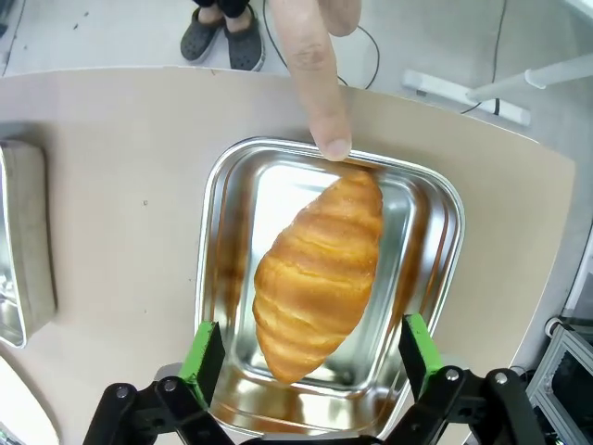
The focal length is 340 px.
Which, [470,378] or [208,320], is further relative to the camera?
[208,320]

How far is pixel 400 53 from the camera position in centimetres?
94.1

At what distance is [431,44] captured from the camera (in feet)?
3.04

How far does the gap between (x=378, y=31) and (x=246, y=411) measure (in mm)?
1093

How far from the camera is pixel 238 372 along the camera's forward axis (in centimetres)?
23.5

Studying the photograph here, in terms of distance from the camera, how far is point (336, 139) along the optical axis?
136 millimetres

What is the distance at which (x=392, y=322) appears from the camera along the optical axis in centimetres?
21.6

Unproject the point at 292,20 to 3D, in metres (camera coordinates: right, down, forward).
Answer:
(-0.002, -0.073, 0.103)

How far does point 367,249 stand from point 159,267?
154mm

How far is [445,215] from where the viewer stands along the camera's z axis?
16.5cm

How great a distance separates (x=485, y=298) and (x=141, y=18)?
1368mm

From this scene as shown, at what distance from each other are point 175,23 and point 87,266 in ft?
3.66

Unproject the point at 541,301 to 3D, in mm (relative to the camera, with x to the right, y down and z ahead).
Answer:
(977, 290, 1069)

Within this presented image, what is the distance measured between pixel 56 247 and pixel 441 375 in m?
0.30

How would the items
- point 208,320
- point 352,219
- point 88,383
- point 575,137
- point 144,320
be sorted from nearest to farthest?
point 352,219 → point 208,320 → point 144,320 → point 88,383 → point 575,137

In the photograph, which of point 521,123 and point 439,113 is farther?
point 521,123

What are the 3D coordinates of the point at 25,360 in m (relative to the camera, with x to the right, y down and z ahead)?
(-0.329, 0.158, 0.287)

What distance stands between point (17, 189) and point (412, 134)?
0.28m

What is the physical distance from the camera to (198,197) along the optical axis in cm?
21.6

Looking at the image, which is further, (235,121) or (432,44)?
(432,44)

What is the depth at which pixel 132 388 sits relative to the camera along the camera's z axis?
0.09 meters

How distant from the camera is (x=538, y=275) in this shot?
20.6 centimetres

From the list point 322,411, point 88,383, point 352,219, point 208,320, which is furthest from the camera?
point 88,383
